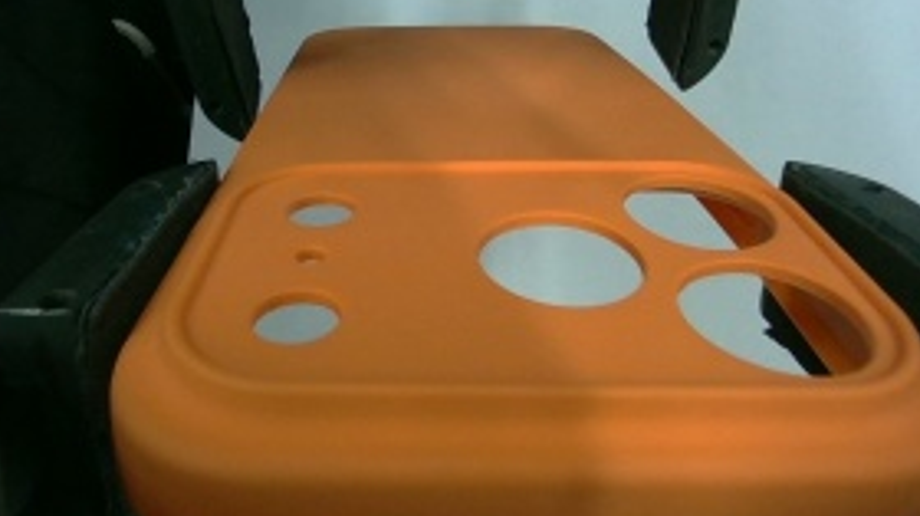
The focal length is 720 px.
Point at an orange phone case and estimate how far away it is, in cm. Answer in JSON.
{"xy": [471, 415], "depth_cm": 5.5}
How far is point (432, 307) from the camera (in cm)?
6.7
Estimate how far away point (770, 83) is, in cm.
25.0
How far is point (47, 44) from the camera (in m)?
0.28
